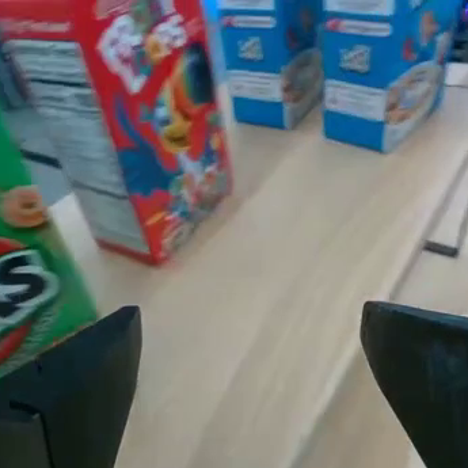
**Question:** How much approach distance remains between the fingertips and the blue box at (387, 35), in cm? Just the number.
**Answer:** 13.7

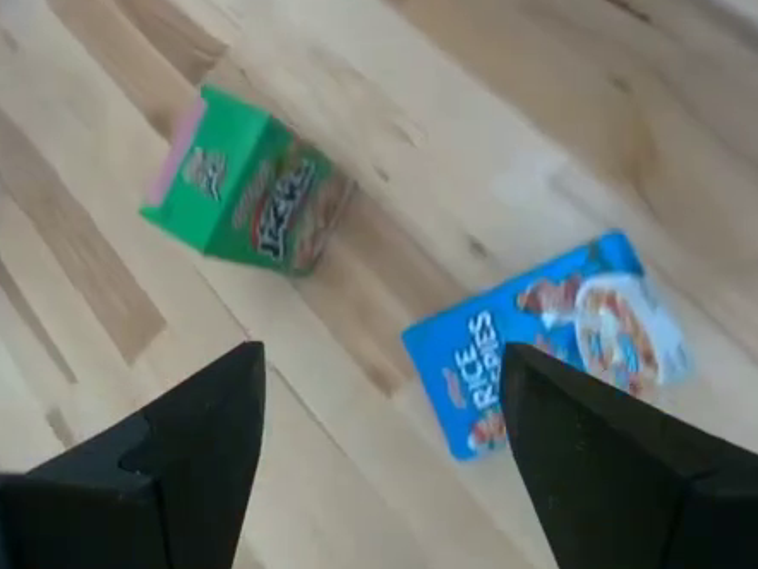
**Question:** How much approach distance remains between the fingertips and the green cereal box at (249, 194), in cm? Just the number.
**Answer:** 16.2

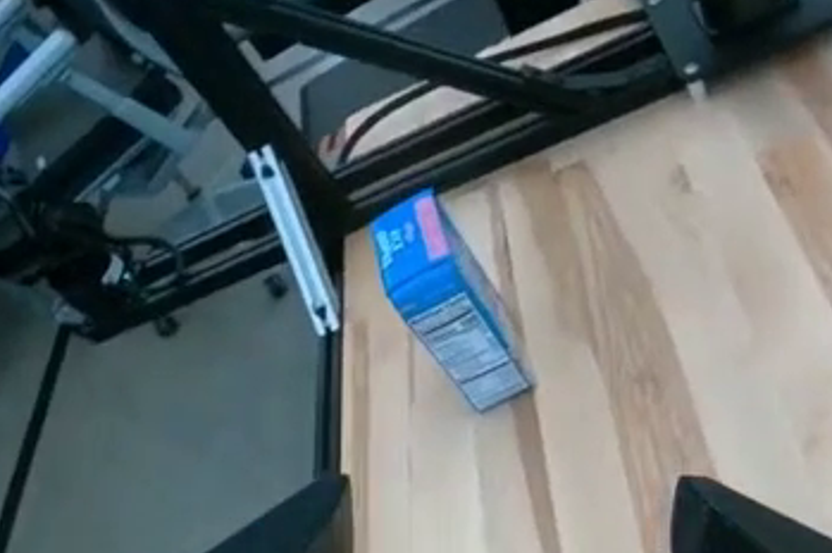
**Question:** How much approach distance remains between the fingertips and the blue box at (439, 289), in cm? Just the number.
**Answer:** 31.1

